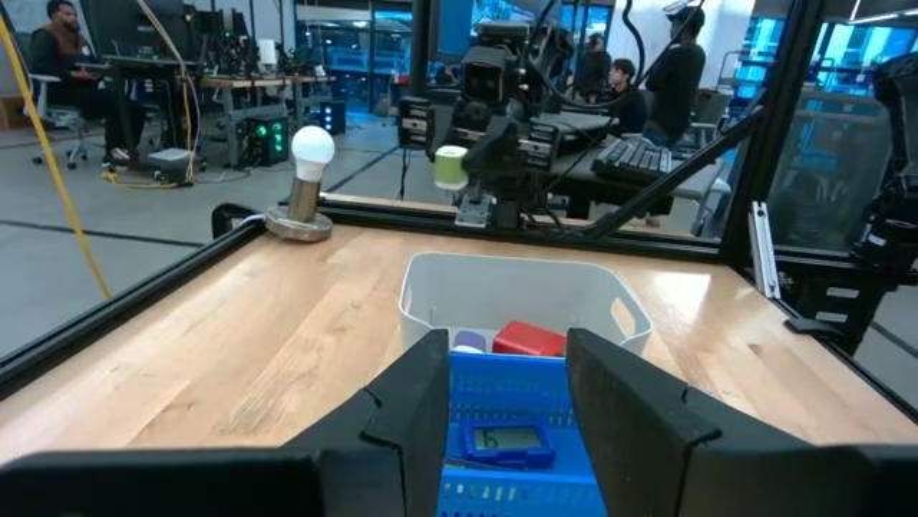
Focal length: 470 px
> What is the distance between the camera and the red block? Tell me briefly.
Looks like 41.4 centimeters.
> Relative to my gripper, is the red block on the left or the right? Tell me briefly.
Looks like right.
